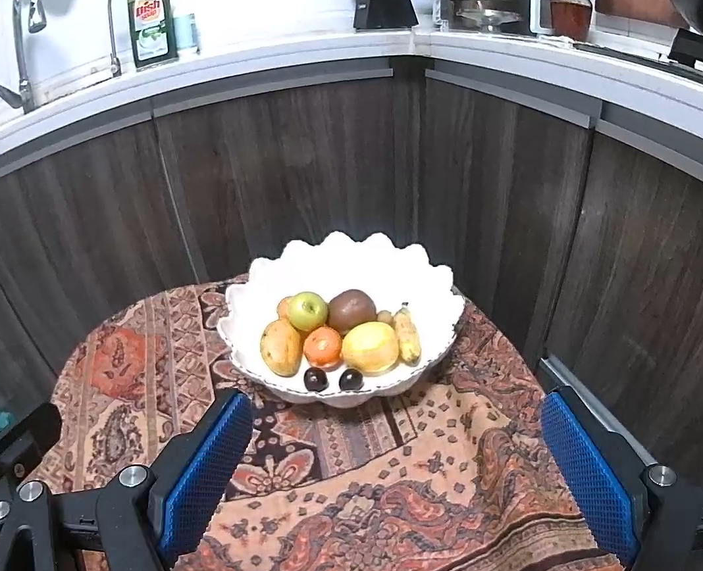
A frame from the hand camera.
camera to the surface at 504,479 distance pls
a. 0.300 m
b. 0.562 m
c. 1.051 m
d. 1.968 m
a. 0.300 m
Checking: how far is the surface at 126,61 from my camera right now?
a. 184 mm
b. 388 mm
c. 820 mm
c. 820 mm
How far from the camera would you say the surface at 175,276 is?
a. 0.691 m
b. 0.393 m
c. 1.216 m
a. 0.691 m
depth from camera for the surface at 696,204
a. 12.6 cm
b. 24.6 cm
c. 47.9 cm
b. 24.6 cm
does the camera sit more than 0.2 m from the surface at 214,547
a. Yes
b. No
a. Yes
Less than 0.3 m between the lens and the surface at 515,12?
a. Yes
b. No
b. No
